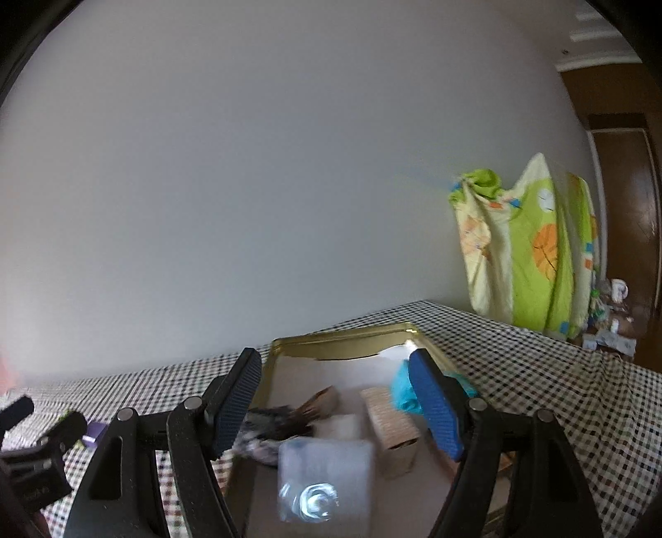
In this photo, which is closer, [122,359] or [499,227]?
[122,359]

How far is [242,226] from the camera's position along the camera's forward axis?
41.1 centimetres

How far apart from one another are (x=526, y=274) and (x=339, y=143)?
0.570 metres

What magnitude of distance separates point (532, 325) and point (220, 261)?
2.484 feet

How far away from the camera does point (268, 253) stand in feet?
1.431

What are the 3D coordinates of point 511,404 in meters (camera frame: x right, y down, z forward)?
(0.187, 0.127, 0.199)

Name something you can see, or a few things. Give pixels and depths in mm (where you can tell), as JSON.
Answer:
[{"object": "tan box", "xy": [391, 418], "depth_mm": 172}, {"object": "teal brick", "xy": [401, 391], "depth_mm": 185}, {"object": "green blanket", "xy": [526, 248], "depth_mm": 532}, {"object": "clear plastic box", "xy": [325, 480]}]

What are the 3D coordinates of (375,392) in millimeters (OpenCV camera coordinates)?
(37, 96, 209)

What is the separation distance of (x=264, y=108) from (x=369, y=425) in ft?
1.699

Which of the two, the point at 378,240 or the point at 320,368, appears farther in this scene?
the point at 378,240

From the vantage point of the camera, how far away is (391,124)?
1.592 feet

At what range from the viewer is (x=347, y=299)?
507 mm

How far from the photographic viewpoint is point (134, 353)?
356mm

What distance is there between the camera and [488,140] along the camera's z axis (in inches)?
24.30

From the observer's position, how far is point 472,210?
0.546 m

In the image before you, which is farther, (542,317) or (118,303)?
(542,317)

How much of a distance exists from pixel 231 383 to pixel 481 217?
0.643m

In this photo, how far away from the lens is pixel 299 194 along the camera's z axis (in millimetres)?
441
